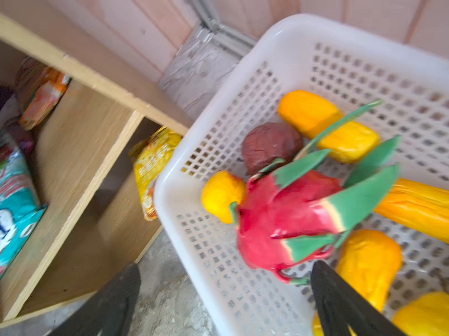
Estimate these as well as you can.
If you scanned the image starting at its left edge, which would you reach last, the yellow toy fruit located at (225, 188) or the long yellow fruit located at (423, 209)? the long yellow fruit
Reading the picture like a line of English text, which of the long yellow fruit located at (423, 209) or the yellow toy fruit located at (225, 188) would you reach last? the long yellow fruit
